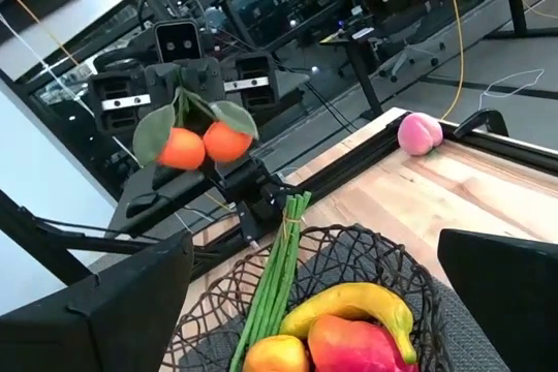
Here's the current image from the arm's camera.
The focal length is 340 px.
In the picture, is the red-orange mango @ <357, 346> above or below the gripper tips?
The red-orange mango @ <357, 346> appears below the gripper tips in the picture.
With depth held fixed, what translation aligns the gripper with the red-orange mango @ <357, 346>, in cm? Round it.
That's 6 cm right and 20 cm down.
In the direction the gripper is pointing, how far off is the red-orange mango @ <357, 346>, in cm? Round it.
Estimated 15 cm.
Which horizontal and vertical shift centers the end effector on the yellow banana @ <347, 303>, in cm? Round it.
Move the gripper 6 cm right and 19 cm down.
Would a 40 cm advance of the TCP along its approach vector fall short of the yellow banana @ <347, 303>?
Nope.
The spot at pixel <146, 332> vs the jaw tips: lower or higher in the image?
The spot at pixel <146, 332> is lower in the image.
